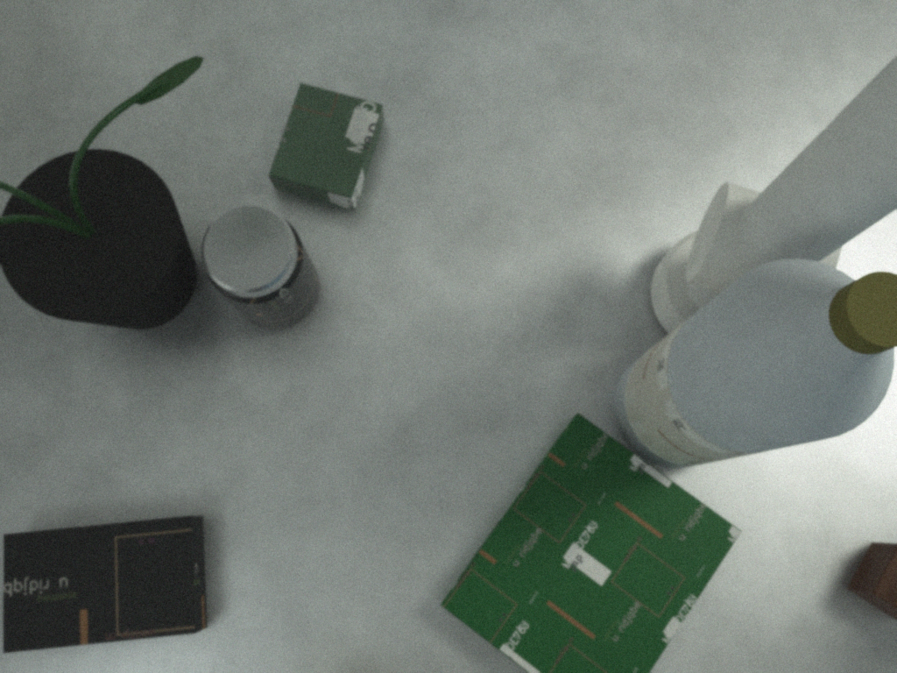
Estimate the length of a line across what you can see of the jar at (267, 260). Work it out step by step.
Physical span ≈ 6.3 cm
Edges: (227, 299), (297, 233)
Apparent span = sqrt((297 - 227)^2 + (299 - 233)^2) = 96 px
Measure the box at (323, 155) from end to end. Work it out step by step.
Physical span ≈ 8.3 cm
Edges: (310, 198), (343, 93)
Apparent span = sqrt((343 - 310)^2 + (198 - 93)^2) = 110 px
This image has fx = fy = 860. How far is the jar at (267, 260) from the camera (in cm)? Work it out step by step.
Distance from the camera = focal length * physical span / apparent span = 860 * 6.3 / 96 = 56.4 cm
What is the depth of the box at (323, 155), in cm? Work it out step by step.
Distance from the camera = focal length * physical span / apparent span = 860 * 8.3 / 110 = 64.9 cm
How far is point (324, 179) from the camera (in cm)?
64.2
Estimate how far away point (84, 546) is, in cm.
58.2
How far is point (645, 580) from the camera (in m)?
0.585
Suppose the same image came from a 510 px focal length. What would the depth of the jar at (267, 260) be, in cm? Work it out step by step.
Distance from the camera = focal length * physical span / apparent span = 510 * 6.3 / 96 = 33.5 cm
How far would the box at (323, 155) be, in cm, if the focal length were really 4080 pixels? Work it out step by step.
Distance from the camera = focal length * physical span / apparent span = 4080 * 8.3 / 110 = 307.9 cm
